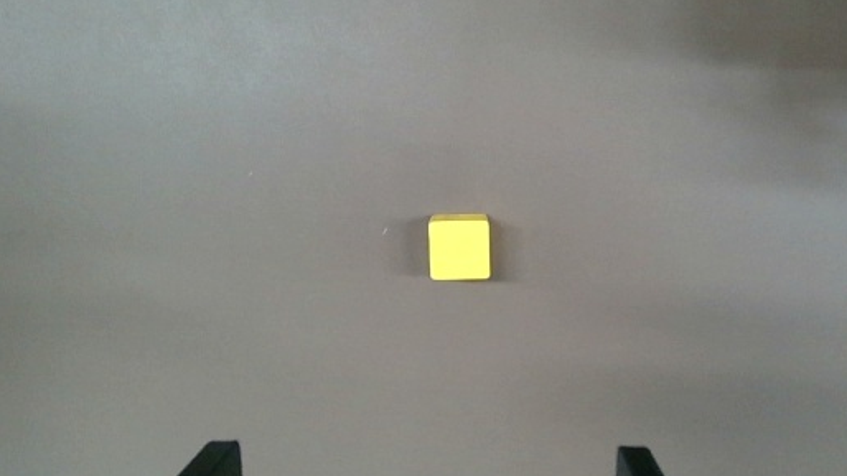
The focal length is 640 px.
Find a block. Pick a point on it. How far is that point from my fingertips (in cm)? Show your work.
Where the fingertips would meet: pixel (435, 462), depth ≈ 16.4 cm
Block: pixel (458, 246), depth ≈ 52.9 cm
Forward = object depth − fingertip depth = 52.9 − 16.4 = 36.5 cm
Right of the fingertips ≈ -0.4 cm
Down from the fingertips ≈ -4.6 cm
Straight-line distance = √(forward² + right² + down²) = √(36.5² + (-0.4)² + (-4.6)²) = 36.8 cm
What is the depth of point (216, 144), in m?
0.567
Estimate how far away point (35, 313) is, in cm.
59.4
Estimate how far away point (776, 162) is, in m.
0.562
